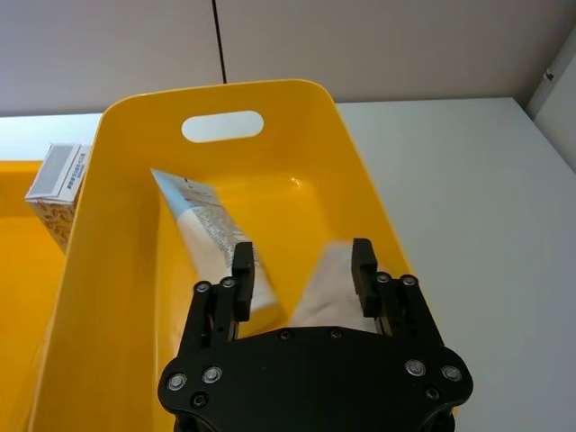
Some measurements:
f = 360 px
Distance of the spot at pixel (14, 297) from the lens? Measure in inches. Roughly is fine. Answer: 12
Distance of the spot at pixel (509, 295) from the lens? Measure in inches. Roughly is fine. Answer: 13
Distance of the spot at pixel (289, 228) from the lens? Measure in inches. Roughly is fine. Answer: 14
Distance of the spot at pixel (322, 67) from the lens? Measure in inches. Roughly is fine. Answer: 18
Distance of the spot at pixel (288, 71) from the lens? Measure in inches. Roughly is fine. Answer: 18
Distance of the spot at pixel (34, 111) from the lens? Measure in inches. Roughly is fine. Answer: 19
